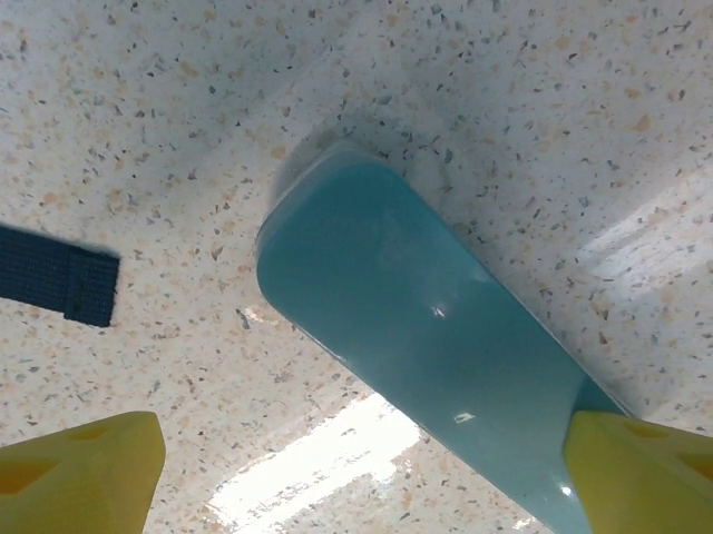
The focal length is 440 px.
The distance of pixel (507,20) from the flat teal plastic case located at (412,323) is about 0.095 m.
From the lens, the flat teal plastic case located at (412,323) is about 0.094 m away.
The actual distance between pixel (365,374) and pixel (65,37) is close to 0.133 m.
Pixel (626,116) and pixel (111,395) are 0.196 m apart.
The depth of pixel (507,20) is 0.126 m.
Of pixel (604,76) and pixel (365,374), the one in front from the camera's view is pixel (365,374).
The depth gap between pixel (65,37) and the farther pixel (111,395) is 0.028 m.
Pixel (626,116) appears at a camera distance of 0.131 m.
